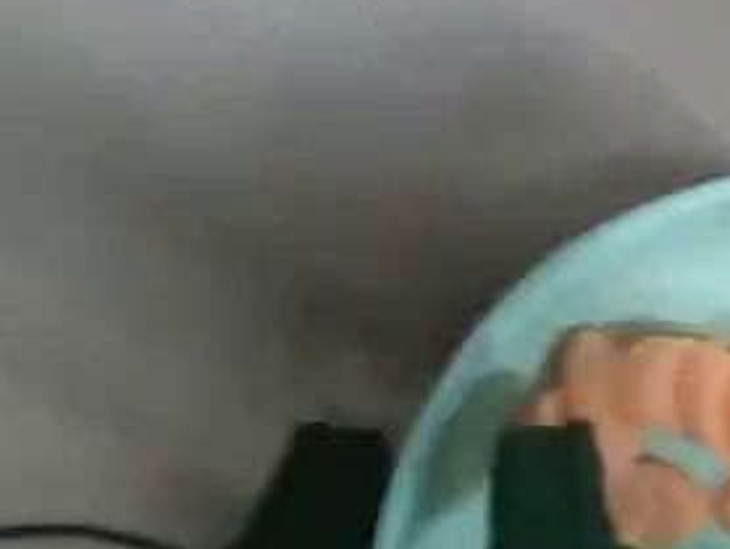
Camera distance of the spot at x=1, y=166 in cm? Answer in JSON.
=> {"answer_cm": 18.5}
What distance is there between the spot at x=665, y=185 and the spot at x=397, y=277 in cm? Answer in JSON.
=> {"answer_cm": 5.3}
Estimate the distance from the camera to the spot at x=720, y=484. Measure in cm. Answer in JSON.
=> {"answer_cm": 18.2}
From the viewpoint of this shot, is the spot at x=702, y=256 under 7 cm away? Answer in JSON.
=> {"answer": false}
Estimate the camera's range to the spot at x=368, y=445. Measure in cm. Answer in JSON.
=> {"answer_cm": 14.1}
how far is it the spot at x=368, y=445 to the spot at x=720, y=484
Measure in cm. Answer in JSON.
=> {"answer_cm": 7.8}
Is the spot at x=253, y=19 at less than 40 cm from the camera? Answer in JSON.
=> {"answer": true}
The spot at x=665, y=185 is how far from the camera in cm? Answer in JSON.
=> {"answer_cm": 18.5}
